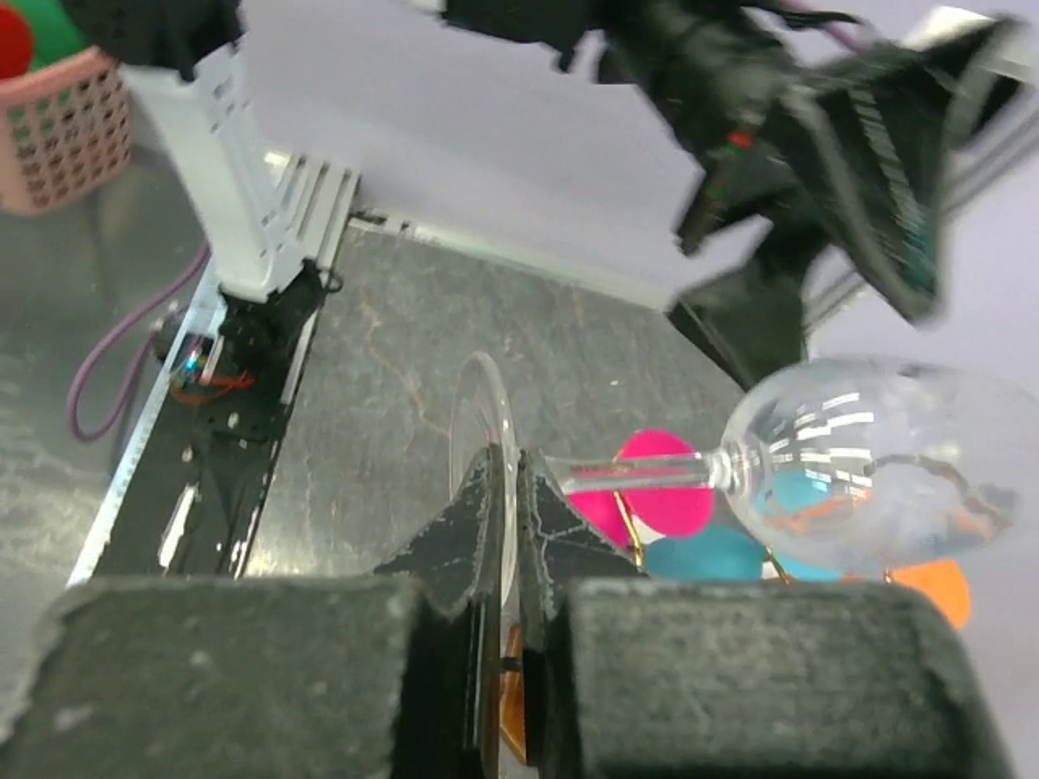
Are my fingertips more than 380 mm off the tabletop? yes
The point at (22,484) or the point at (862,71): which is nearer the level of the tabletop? point at (22,484)
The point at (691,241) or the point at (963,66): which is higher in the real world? point at (963,66)
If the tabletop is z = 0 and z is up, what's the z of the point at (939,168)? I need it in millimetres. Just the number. 534
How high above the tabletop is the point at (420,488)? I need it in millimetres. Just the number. 0
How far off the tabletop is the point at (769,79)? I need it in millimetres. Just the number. 510
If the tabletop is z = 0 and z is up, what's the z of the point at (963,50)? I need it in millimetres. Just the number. 554
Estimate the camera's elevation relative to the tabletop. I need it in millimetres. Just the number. 618
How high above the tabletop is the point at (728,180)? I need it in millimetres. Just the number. 491
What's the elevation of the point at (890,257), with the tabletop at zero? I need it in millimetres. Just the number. 520
